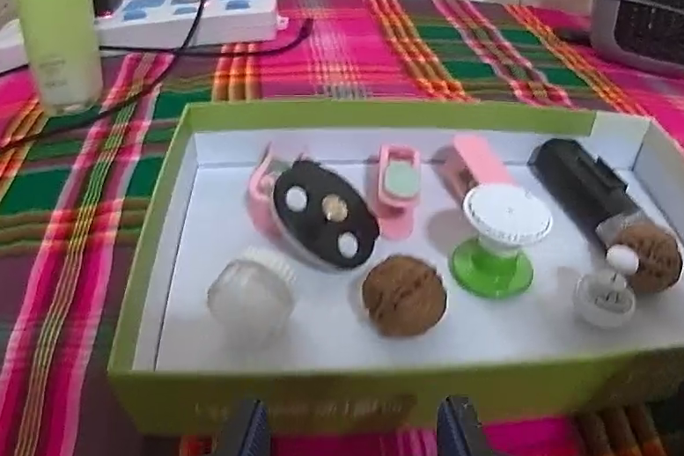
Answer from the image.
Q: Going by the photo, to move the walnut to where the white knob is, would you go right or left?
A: right
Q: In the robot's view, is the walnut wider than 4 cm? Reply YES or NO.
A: NO
